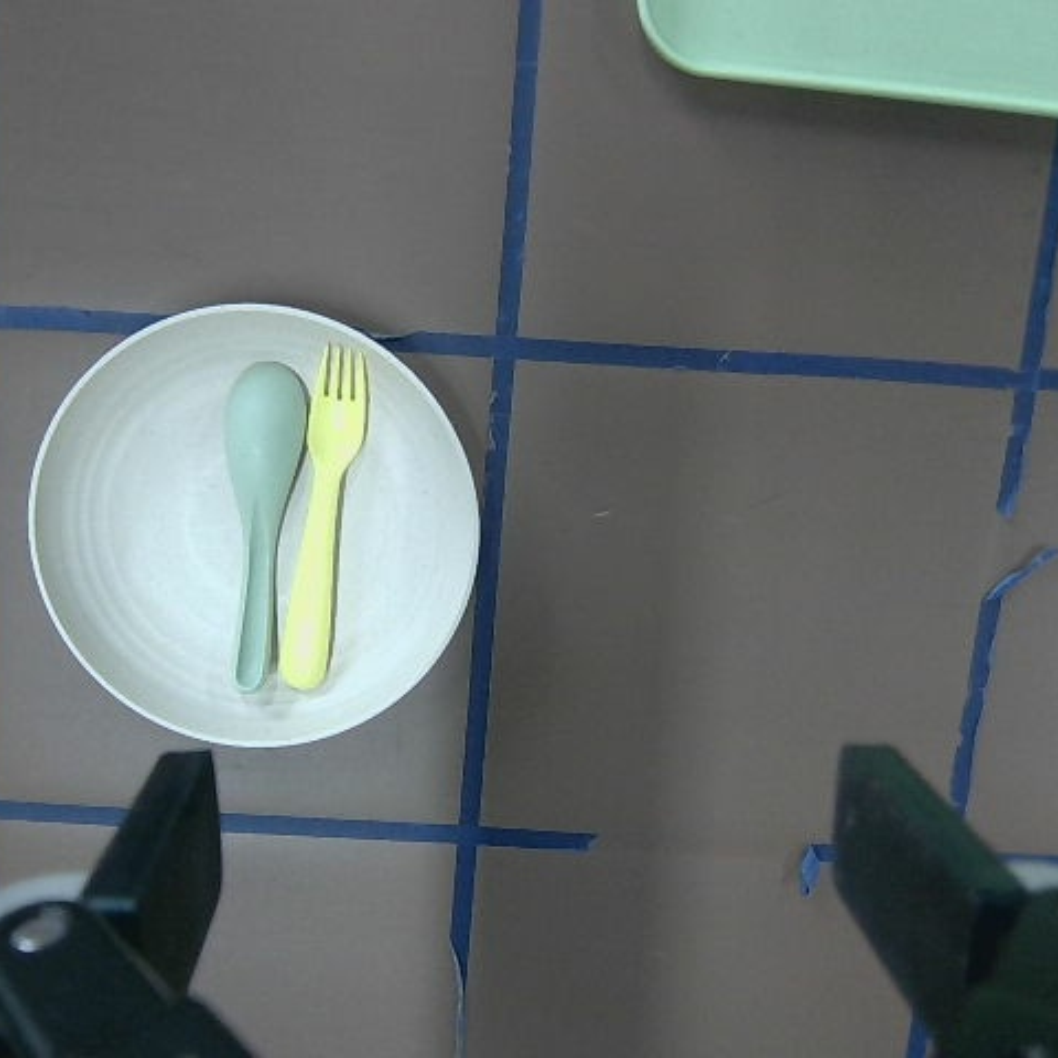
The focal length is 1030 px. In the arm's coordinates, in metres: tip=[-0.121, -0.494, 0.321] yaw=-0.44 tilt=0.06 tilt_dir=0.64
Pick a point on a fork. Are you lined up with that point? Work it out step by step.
Fork: at (340, 386)
Going straight down, the gripper lands at: (472, 509)
Gap right in the picture: about -0.057 m
Gap up in the picture: about 0.055 m
Picture right, in the arm's axes = (cos(yaw), sin(yaw)) = (cos(-0.44), sin(-0.44)) = (0.905, -0.426)
Picture up, in the arm's axes = (-sin(yaw), cos(yaw)) = (0.426, 0.905)
Move = gap right * picture right + gap up * picture up = -0.057 * (0.905, -0.426) + 0.055 * (0.426, 0.905) = (-0.028, 0.074) m
Target = tip + move = (-0.121, -0.494) + (-0.028, 0.074) = (-0.149, -0.420) m
Distance to move = sqrt((-0.028)^2 + 0.074^2) = 0.079 m
Lined up (within 0.02 m)? 0.079 >= 0.02, so no
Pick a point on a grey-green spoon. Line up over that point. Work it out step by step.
Grey-green spoon: at (267, 406)
Going straight down, the gripper lands at: (472, 509)
Gap right in the picture: about -0.090 m
Gap up in the picture: about 0.047 m
Picture right, in the arm's axes = (cos(yaw), sin(yaw)) = (cos(-0.44), sin(-0.44)) = (0.905, -0.426)
Picture up, in the arm's axes = (-sin(yaw), cos(yaw)) = (0.426, 0.905)
Move = gap right * picture right + gap up * picture up = -0.090 * (0.905, -0.426) + 0.047 * (0.426, 0.905) = (-0.061, 0.081) m
Target = tip + move = (-0.121, -0.494) + (-0.061, 0.081) = (-0.182, -0.413) m
Distance to move = sqrt((-0.061)^2 + 0.081^2) = 0.101 m
Already lined up (within 0.02 m)? 0.101 >= 0.02, so no
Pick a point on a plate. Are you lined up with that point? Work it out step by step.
Plate: at (135, 523)
Going straight down, the gripper lands at: (472, 509)
Gap right in the picture: about -0.155 m
Gap up in the picture: about -0.006 m
Picture right, in the arm's axes = (cos(yaw), sin(yaw)) = (cos(-0.44), sin(-0.44)) = (0.905, -0.426)
Picture up, in the arm's axes = (-sin(yaw), cos(yaw)) = (0.426, 0.905)
Move = gap right * picture right + gap up * picture up = -0.155 * (0.905, -0.426) + (-0.006) * (0.426, 0.905) = (-0.143, 0.061) m
Target = tip + move = (-0.121, -0.494) + (-0.143, 0.061) = (-0.264, -0.433) m
Distance to move = sqrt((-0.143)^2 + 0.061^2) = 0.155 m
Lined up (within 0.02 m)? 0.155 >= 0.02, so no
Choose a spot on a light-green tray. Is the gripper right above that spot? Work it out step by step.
Light-green tray: at (1028, 56)
Going straight down, the gripper lands at: (472, 509)
Gap right in the picture: about 0.242 m
Gap up in the picture: about 0.190 m
Picture right, in the arm's axes = (cos(yaw), sin(yaw)) = (cos(-0.44), sin(-0.44)) = (0.905, -0.426)
Picture up, in the arm's axes = (-sin(yaw), cos(yaw)) = (0.426, 0.905)
Move = gap right * picture right + gap up * picture up = 0.242 * (0.905, -0.426) + 0.190 * (0.426, 0.905) = (0.300, 0.069) m
Target = tip + move = (-0.121, -0.494) + (0.300, 0.069) = (0.179, -0.425) m
Distance to move = sqrt(0.300^2 + 0.069^2) = 0.308 m
Lined up (within 0.02 m)? 0.308 >= 0.02, so no
